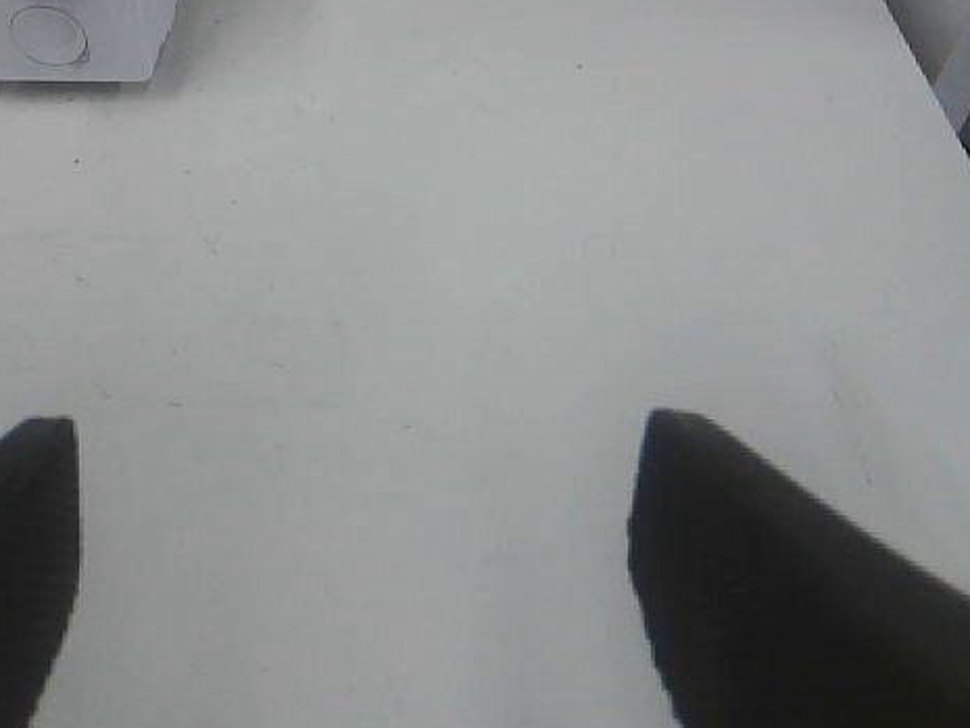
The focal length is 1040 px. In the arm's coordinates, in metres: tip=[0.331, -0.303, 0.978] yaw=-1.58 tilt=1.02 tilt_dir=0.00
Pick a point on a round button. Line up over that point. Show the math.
Round button: at (49, 34)
Where the gripper would land: below the image
Offset right in the image ~ -0.146 m
Offset up in the image ~ 0.334 m
Image right, in the arm's axes = (cos(yaw), sin(yaw)) = (cos(-1.58), sin(-1.58)) = (-0.009, -1.000)
Image up, in the arm's axes = (-sin(yaw), cos(yaw)) = (1.000, -0.009)
Move = offset right * image right + offset up * image up = -0.146 * (-0.009, -1.000) + 0.334 * (1.000, -0.009) = (0.335, 0.143) m
Goal = tip + move = (0.331, -0.303) + (0.335, 0.143) = (0.666, -0.160) m
Distance to move = sqrt(0.335**2 + 0.143**2) = 0.364 m
Lined up before moving (within 0.02 m)? 0.364 >= 0.02, so no
